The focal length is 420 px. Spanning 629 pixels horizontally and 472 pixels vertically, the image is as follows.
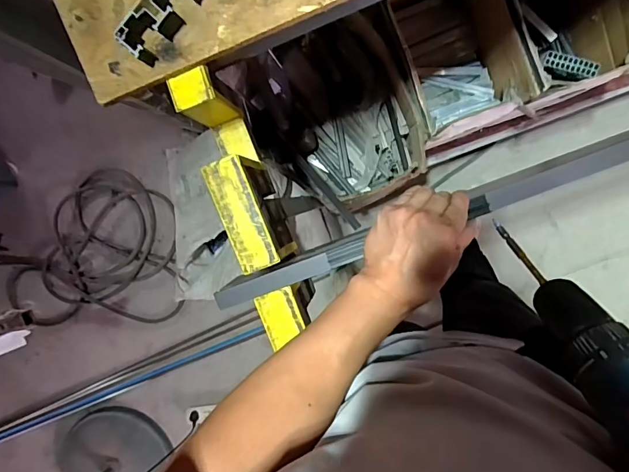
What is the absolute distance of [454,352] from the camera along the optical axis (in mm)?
361

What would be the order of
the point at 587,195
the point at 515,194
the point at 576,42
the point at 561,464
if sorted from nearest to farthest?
the point at 561,464 → the point at 515,194 → the point at 576,42 → the point at 587,195

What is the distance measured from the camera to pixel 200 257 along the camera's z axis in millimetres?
1166

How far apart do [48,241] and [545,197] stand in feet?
5.968

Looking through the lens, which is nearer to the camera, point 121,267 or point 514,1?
point 514,1

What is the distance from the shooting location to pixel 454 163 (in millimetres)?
1200

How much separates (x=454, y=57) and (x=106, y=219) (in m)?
1.183

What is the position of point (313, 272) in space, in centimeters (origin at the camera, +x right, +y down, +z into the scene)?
(0.0, 3.9, 44.9)

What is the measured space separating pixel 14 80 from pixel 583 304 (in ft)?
5.750

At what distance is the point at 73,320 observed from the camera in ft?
4.787

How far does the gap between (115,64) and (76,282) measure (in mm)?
1207

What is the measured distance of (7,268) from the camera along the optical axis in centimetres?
152.7

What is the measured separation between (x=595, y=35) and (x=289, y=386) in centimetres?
97.5

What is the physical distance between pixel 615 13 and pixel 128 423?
6.082 feet

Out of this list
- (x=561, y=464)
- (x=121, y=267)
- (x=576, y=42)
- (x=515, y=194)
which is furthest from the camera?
(x=121, y=267)

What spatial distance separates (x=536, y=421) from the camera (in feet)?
0.879

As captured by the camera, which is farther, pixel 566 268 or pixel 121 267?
pixel 121 267

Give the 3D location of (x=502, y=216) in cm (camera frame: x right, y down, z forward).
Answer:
(60.4, -6.2, 130.3)

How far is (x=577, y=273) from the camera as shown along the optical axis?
4.131 ft

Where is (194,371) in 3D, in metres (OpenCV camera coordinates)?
(-0.434, 0.493, 1.534)

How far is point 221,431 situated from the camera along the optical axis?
1.035ft

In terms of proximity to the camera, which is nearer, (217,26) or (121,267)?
(217,26)

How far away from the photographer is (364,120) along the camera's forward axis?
0.970 m
